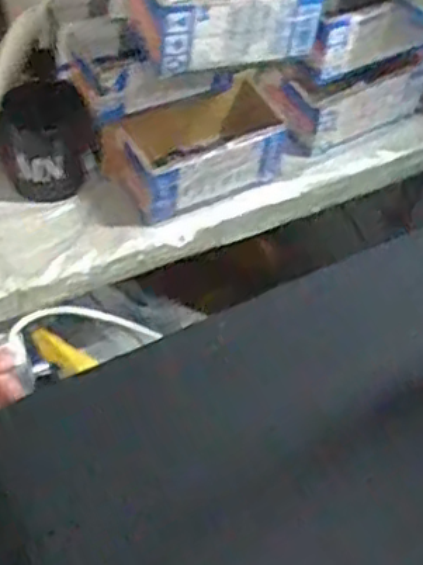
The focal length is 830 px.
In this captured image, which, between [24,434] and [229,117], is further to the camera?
[229,117]

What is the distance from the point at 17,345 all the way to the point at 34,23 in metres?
0.311

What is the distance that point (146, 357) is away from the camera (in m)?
0.568

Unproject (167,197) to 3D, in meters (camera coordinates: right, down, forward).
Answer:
(-0.042, -0.082, 0.790)

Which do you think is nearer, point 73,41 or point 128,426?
point 128,426

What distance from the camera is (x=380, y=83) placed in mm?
878

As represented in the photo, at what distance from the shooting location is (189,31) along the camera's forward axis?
0.678 metres

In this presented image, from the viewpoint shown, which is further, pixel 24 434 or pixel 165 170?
pixel 165 170

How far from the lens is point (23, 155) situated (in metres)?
0.803

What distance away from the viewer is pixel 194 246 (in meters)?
0.844

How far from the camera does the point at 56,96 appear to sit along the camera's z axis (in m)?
0.807

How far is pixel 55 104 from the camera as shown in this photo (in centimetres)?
80.6

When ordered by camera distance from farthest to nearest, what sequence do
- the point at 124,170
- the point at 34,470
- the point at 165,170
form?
the point at 124,170 > the point at 165,170 > the point at 34,470

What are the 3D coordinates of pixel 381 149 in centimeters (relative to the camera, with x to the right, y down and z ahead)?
(18.9, -14.8, 91.4)

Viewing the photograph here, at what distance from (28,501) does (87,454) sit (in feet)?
0.149

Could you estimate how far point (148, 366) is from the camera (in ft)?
1.851

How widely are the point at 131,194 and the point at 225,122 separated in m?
0.130

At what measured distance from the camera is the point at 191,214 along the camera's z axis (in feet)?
2.792

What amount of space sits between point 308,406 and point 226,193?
1.111 ft

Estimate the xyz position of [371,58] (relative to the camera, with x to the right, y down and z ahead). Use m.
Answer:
(0.171, -0.240, 0.871)

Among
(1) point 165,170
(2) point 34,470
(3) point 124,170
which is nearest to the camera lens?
(2) point 34,470

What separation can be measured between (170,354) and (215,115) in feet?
1.258

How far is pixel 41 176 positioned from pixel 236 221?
8.08 inches
